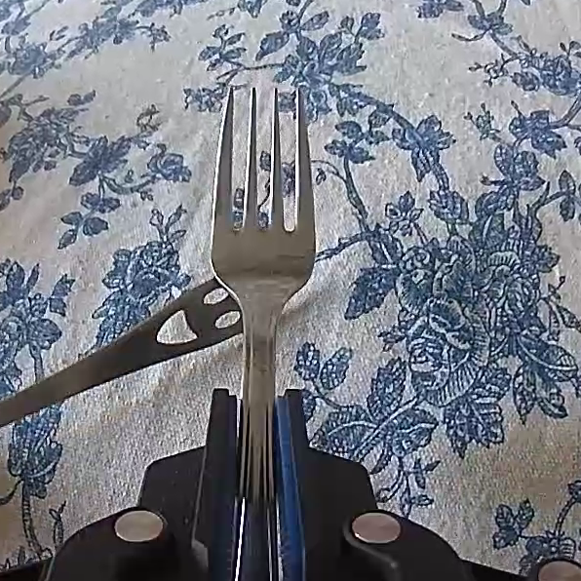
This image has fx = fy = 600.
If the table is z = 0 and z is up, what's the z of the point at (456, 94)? 0 mm
